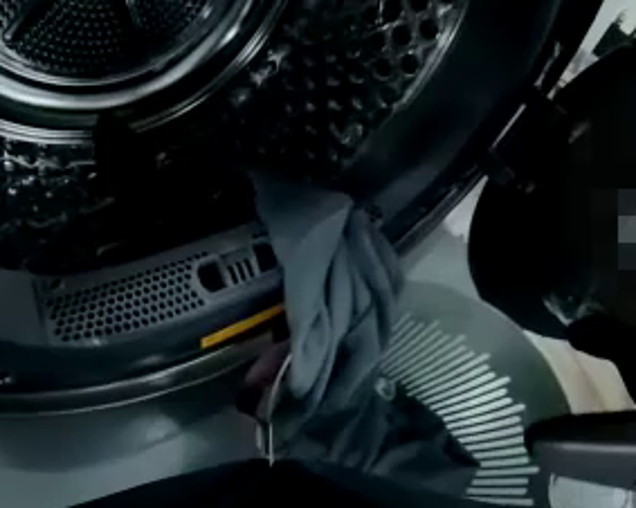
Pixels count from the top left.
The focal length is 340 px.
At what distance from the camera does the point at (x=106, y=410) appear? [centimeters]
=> Depth: 22.7 centimeters.
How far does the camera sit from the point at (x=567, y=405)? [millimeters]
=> 335 millimeters or so.
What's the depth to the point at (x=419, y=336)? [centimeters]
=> Around 44.7 centimeters.
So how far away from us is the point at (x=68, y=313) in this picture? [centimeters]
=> 19.2 centimeters.
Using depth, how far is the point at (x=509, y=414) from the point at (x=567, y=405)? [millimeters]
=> My estimate is 81 millimeters.
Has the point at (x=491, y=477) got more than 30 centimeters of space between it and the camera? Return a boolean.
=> True
